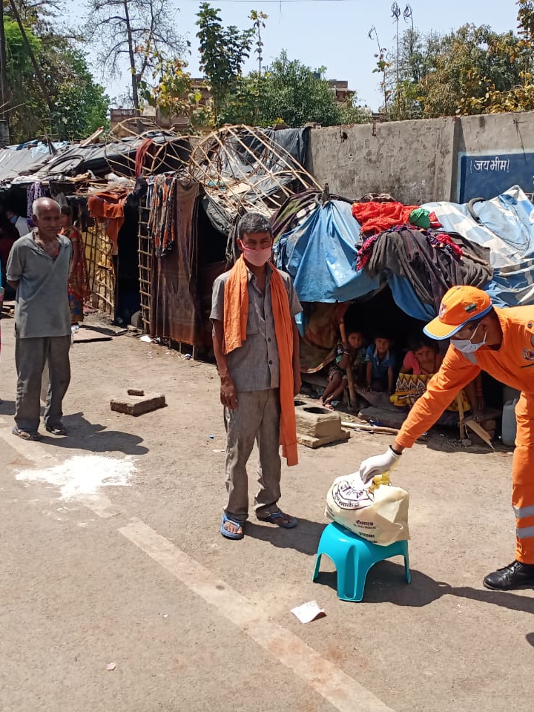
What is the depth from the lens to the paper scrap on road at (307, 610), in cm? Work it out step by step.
Opposite edges: (296, 618), (321, 607)
Real size parallel to the image plane ≈ 12.9 cm
Size in pixels = √((321 − 296)² + (618 − 607)²) = 27 px
Focal length ≈ 750 px
Depth = focal length × real size / size in pixels = 750 × 12.9 / 27 = 358.3 cm
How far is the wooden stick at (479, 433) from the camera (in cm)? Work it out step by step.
Opposite edges: (464, 421), (494, 447)
Real size parallel to the image plane ≈ 33.7 cm
Size in pixels = √((494 − 464)² + (447 − 421)²) = 40 px
Depth = focal length × real size / size in pixels = 750 × 33.7 / 40 = 631.9 cm
